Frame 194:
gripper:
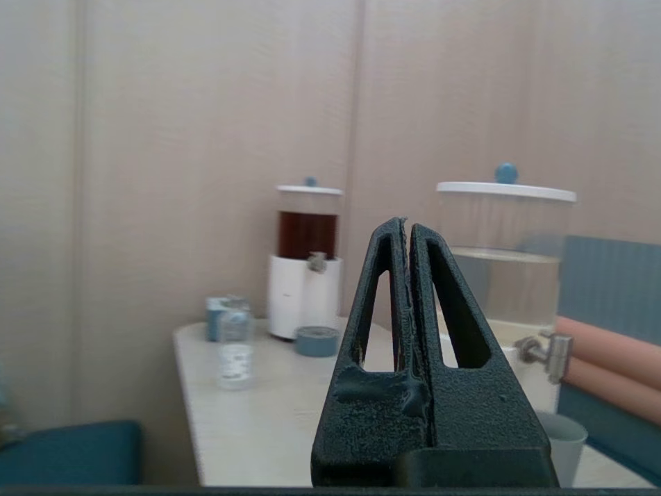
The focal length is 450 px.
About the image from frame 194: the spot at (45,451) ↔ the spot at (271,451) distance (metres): 0.85
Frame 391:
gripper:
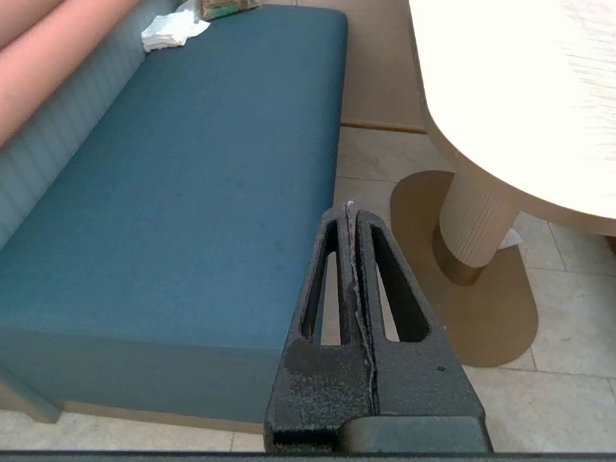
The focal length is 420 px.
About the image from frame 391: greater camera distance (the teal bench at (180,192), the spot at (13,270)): teal bench at (180,192)
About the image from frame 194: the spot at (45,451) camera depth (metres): 1.25
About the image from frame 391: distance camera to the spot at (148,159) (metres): 0.79
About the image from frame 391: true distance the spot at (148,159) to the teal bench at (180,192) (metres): 0.12
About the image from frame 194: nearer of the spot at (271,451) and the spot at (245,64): spot at (271,451)
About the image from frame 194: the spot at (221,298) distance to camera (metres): 1.49
